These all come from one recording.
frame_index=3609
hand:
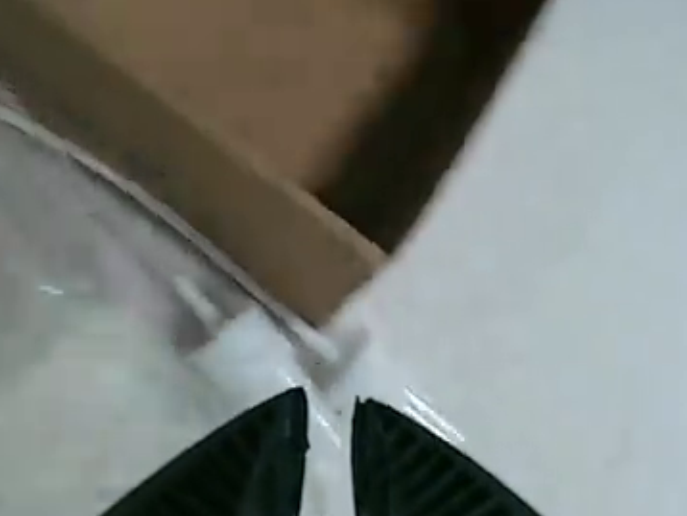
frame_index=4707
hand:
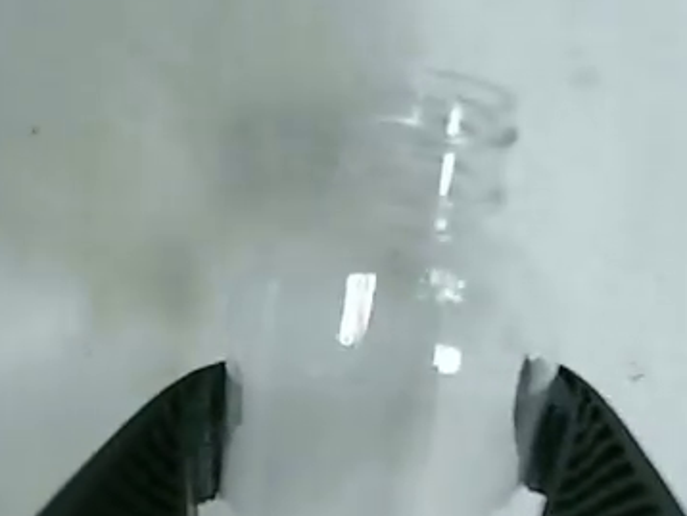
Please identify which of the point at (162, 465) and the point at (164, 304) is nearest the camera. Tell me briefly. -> Looks like the point at (162, 465).
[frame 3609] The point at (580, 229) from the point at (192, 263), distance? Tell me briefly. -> About 0.146 meters apart.
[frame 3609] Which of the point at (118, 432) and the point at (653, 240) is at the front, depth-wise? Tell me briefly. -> Pretty sure it's the point at (118, 432).
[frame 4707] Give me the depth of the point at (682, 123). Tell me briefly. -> Somewhere near 0.129 meters.
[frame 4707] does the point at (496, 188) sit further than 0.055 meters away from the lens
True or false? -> True.
